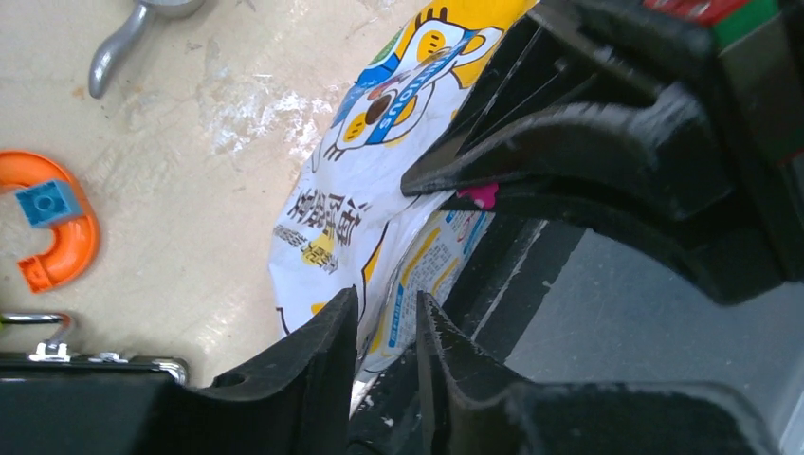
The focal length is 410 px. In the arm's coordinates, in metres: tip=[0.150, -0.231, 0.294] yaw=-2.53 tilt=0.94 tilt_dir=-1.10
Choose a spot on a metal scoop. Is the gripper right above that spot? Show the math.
Metal scoop: pixel (116, 47)
Going straight down, the gripper lands at: (378, 294)
Offset right in the image ≈ -0.202 m
Offset up in the image ≈ 0.196 m
Image right, in the arm's axes = (cos(yaw), sin(yaw)) = (cos(-2.53), sin(-2.53)) = (-0.819, -0.574)
Image up, in the arm's axes = (-sin(yaw), cos(yaw)) = (0.574, -0.819)
Move = offset right × image right + offset up × image up = -0.202 × (-0.819, -0.574) + 0.196 × (0.574, -0.819) = (0.278, -0.045) m
Goal = tip + move = (0.150, -0.231) + (0.278, -0.045) = (0.428, -0.276) m
Length of the move = √(0.278² + (-0.045)²) = 0.282 m
Lined up (within 0.02 m)? 0.282 ≥ 0.02, so no
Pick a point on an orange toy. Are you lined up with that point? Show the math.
Orange toy: pixel (48, 269)
Going straight down, the gripper lands at: (378, 294)
Offset right in the image ≈ -0.258 m
Offset up in the image ≈ 0.005 m
Image right, in the arm's axes = (cos(yaw), sin(yaw)) = (cos(-2.53), sin(-2.53)) = (-0.819, -0.574)
Image up, in the arm's axes = (-sin(yaw), cos(yaw)) = (0.574, -0.819)
Move = offset right × image right + offset up × image up = -0.258 × (-0.819, -0.574) + 0.005 × (0.574, -0.819) = (0.214, 0.144) m
Goal = tip + move = (0.150, -0.231) + (0.214, 0.144) = (0.364, -0.087) m
Length of the move = √(0.214² + 0.144²) = 0.258 m
Lined up (within 0.02 m)? 0.258 ≥ 0.02, so no
